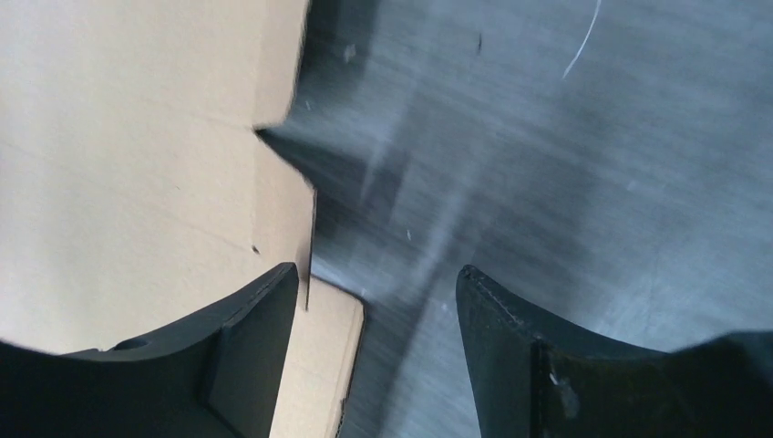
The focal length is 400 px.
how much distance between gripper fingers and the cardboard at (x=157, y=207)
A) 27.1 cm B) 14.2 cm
B
